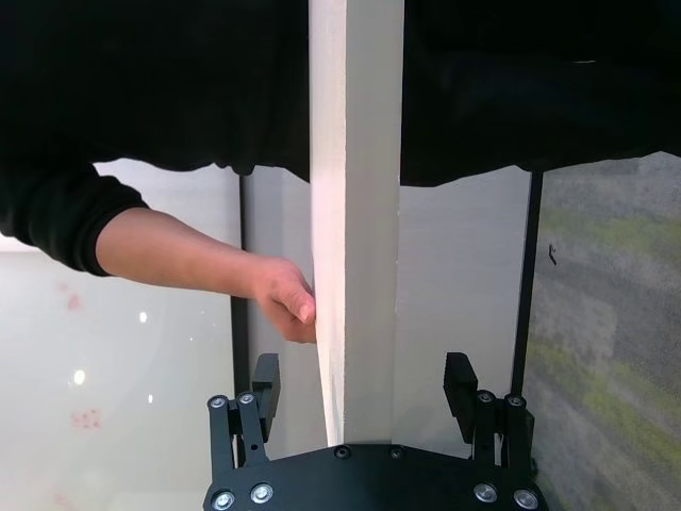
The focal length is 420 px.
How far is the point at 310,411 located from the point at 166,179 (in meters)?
0.928

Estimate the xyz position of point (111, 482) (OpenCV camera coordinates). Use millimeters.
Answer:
(-811, 806, 1495)

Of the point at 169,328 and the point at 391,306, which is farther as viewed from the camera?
the point at 169,328

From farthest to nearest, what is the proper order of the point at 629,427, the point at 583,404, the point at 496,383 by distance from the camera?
the point at 496,383
the point at 583,404
the point at 629,427

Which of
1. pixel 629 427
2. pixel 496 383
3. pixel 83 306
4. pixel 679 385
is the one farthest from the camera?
pixel 496 383

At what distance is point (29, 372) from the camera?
1.387 meters

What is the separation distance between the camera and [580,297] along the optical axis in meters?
1.209

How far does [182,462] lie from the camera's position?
1.505 m

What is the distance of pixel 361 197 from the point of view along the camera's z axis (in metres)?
0.117

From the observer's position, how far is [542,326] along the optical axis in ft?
4.602

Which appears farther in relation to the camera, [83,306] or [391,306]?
[83,306]

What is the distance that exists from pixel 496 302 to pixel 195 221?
106.9 cm

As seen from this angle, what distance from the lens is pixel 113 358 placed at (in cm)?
140.5

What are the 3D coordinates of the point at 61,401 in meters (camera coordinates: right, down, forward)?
(-0.941, 0.487, 1.418)

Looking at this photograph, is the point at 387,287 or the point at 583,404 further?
the point at 583,404

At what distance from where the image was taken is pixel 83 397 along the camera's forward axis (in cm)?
142.2

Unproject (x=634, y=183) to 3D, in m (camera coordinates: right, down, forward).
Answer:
(0.729, -0.185, 1.007)

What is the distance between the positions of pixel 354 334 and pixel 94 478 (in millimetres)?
1789

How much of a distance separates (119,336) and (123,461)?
0.473m

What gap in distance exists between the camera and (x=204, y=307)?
1.399 meters

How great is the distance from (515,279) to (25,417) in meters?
1.769

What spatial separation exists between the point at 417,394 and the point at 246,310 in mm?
692

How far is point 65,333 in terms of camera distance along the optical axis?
54.04 inches
